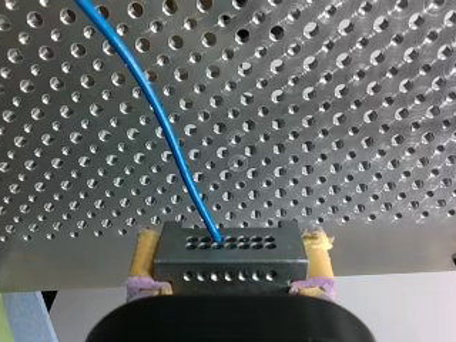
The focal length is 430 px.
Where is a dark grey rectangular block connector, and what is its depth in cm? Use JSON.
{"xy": [251, 264], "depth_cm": 10.8}
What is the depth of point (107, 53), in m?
0.26
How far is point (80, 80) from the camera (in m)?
0.27
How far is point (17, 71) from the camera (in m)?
0.27
